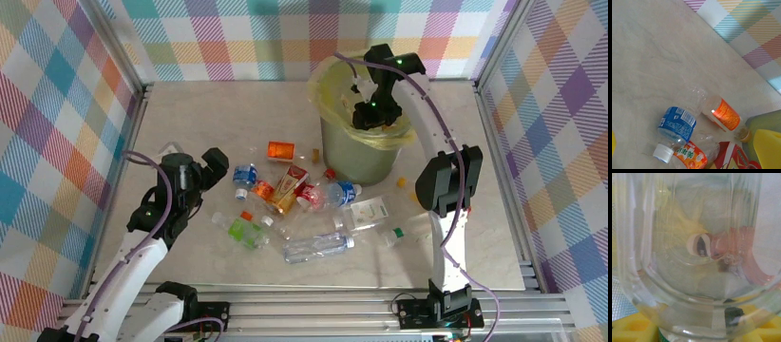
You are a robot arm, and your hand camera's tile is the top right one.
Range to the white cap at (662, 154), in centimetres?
21.9 centimetres
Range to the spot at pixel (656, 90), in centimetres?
29.8 centimetres
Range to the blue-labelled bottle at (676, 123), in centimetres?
23.6 centimetres
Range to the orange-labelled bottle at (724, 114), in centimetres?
31.9 centimetres
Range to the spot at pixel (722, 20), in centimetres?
50.6 centimetres
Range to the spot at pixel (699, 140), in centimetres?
27.2 centimetres
